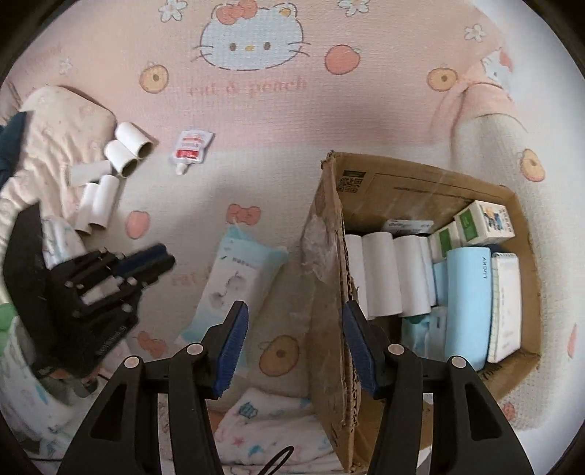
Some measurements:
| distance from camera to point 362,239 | 28.5 cm. |
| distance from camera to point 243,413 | 24.5 cm. |
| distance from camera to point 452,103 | 25.9 cm. |
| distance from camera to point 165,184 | 34.1 cm. |
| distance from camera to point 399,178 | 19.8 cm. |
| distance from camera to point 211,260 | 31.7 cm. |
